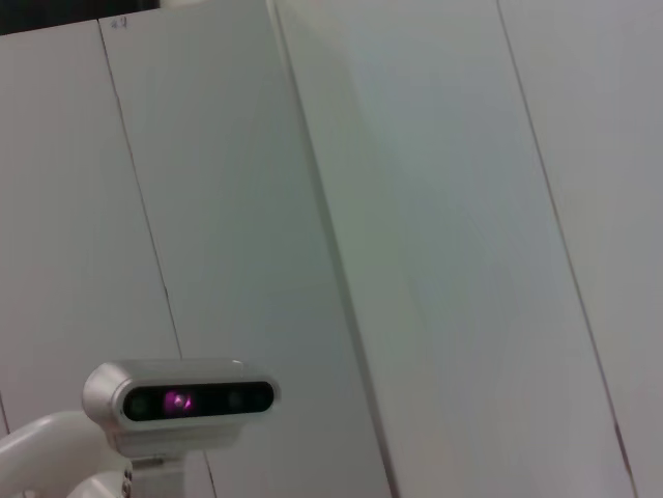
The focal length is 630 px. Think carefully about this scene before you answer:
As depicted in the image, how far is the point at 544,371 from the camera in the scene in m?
0.66

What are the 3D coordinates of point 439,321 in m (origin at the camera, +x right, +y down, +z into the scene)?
(0.142, 0.098, 0.880)

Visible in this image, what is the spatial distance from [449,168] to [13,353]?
1.01 metres

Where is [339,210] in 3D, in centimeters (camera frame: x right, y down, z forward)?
(0.1, -8.2, 123.6)

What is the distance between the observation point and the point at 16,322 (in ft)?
4.25

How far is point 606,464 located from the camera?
0.59m

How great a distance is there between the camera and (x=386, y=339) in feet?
3.75

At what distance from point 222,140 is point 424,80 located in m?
0.70

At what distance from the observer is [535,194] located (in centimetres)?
59.5

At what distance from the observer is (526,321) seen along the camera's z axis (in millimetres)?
664

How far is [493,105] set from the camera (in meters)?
0.62

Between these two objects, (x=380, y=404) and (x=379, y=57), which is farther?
(x=380, y=404)

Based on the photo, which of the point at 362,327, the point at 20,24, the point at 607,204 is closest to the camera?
the point at 607,204

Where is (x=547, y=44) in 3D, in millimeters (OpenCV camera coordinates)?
(174, -173, 528)

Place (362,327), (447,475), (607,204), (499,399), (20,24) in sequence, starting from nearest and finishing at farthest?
(607,204), (499,399), (447,475), (362,327), (20,24)

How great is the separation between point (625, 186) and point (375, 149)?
0.50 meters

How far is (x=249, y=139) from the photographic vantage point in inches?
53.04

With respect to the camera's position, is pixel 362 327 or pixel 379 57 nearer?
pixel 379 57

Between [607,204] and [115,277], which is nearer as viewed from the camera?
[607,204]

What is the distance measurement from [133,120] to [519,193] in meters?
0.96

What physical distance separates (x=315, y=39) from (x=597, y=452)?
79.5 centimetres

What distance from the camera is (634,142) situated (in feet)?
1.53

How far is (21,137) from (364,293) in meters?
0.78
